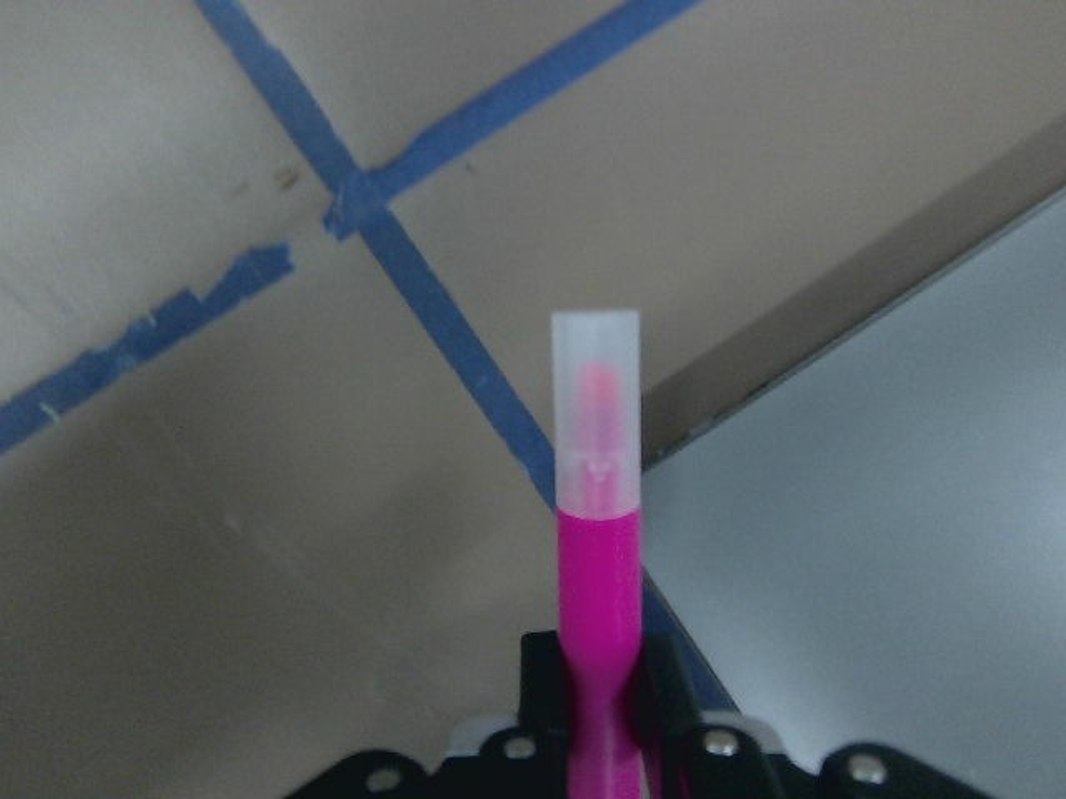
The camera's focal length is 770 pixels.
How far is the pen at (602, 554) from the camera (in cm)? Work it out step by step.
Physical span ≈ 1.5 cm
Opposite edges: (558, 555), (638, 554)
Apparent span = sqrt((638 - 558)^2 + (555 - 554)^2) = 80 px
Distance from the camera = focal length * physical span / apparent span = 770 * 1.5 / 80 = 14.4 cm
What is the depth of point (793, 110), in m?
0.204
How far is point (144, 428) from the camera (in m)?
0.194
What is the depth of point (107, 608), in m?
0.199
